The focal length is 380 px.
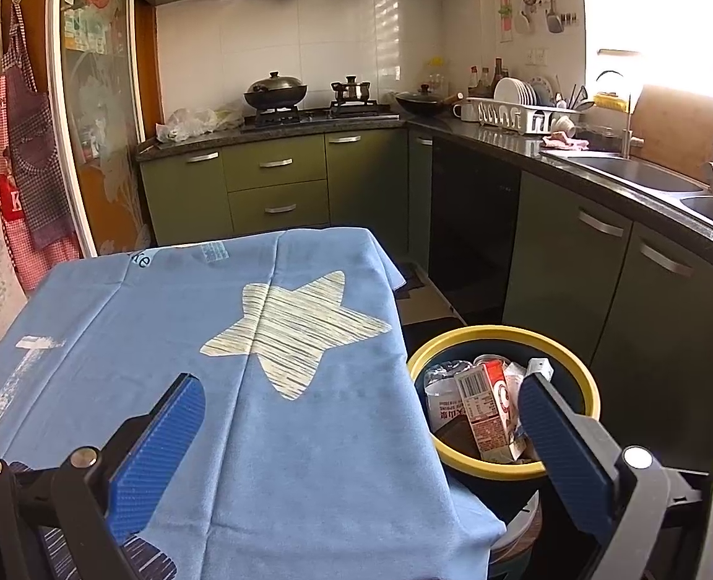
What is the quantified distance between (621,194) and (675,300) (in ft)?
0.764

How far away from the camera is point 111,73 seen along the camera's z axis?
114.5 centimetres

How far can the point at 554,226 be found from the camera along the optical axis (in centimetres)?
83.7

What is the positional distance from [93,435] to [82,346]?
0.171 meters

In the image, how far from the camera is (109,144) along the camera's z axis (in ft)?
3.909

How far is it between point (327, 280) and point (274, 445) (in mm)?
270

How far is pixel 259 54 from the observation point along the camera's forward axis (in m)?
1.752

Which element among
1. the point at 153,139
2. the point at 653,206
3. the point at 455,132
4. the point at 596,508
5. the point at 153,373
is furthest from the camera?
the point at 153,139

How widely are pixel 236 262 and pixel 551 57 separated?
5.025 ft

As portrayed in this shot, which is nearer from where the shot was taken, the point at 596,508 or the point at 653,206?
the point at 596,508

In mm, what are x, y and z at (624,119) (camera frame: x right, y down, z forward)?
(926, -573, 976)

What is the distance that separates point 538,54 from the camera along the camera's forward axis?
4.282ft

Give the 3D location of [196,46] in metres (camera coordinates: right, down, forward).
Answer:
(-0.887, -1.320, 1.648)

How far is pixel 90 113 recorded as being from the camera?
1.004m

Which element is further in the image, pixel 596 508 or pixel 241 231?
pixel 241 231

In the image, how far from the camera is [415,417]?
31.2 centimetres

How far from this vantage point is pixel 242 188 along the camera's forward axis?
5.327 ft

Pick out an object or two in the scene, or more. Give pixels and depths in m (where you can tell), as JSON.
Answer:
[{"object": "clear bottle", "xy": [440, 393]}, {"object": "dish rack", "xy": [519, 113], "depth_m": 1.182}, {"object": "cloth", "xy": [177, 350], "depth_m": 0.401}]
